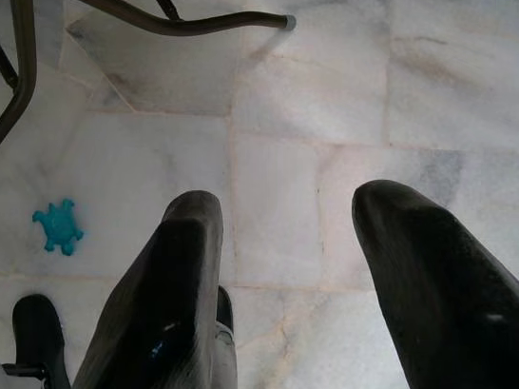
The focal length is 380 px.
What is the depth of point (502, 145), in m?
0.688
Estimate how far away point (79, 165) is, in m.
0.665
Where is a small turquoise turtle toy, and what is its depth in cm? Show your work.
Position in the image: (59, 223)
Opposite edges: (50, 203), (67, 255)
Span in pixels = √((67 - 50)² + (255 - 203)²) = 55 px
Physical span ≈ 9.2 cm
Depth = focal length × physical span / span in pixels = 380 × 9.2 / 55 = 63.6 cm
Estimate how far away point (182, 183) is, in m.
0.663
